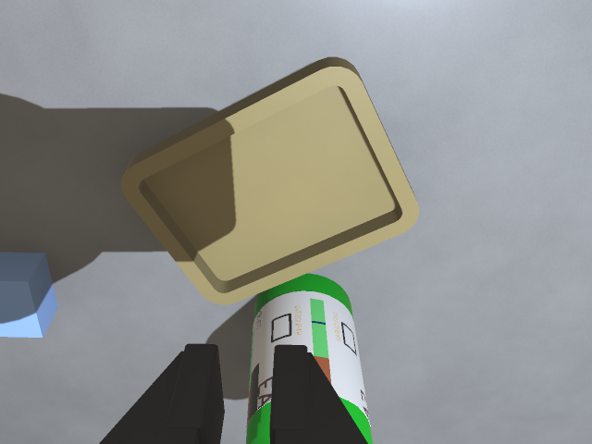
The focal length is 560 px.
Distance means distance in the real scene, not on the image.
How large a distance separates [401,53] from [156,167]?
0.388 ft

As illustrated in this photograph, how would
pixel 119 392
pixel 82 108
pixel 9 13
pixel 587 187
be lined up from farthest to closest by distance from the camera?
1. pixel 119 392
2. pixel 587 187
3. pixel 82 108
4. pixel 9 13

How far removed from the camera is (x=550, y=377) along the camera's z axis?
1.145ft

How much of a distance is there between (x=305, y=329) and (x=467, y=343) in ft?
0.39

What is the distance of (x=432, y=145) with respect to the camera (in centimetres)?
26.1

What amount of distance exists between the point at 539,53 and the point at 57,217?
23.7cm

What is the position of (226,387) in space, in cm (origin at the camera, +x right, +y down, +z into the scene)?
(-4.4, 10.3, 34.8)

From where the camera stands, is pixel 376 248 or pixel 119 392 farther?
pixel 119 392

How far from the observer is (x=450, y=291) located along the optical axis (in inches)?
12.19

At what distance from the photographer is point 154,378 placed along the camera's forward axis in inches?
13.48

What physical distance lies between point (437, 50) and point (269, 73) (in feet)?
0.24

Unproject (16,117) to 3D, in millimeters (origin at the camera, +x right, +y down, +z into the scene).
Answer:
(-126, -47, 249)

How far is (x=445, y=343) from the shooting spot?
0.33 m

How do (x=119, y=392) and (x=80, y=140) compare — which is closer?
(x=80, y=140)

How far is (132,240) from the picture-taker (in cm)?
28.7

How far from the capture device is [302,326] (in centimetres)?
26.6

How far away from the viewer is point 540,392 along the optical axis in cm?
35.6
